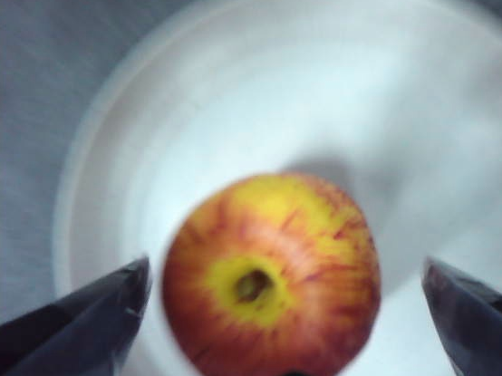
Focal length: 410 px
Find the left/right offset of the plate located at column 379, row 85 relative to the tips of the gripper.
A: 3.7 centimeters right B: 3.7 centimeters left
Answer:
A
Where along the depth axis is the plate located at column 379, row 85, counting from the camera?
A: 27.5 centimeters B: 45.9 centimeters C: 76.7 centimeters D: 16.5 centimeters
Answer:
D
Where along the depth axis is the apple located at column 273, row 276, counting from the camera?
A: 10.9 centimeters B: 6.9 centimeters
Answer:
A
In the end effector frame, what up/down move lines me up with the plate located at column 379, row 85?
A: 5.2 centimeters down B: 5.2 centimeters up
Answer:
B
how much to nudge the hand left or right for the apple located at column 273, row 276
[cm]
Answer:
0.4 centimeters left.
